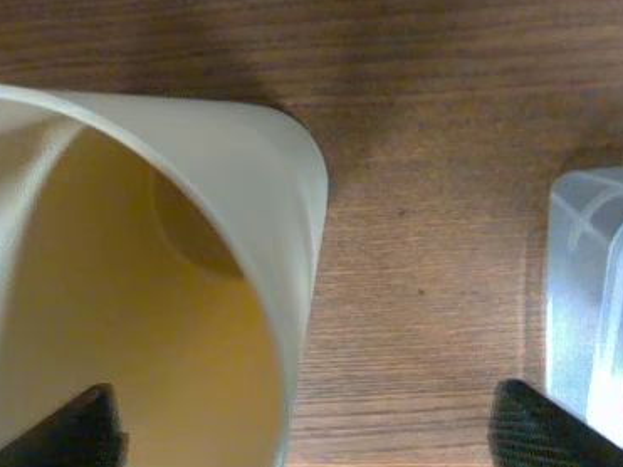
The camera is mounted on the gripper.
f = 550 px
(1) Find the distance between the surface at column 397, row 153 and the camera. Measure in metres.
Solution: About 0.233 meters.
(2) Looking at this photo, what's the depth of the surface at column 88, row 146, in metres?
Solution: About 0.160 meters.
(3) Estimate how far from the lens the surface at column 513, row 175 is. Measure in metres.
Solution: About 0.229 meters.
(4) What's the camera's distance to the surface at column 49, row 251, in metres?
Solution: About 0.155 meters.
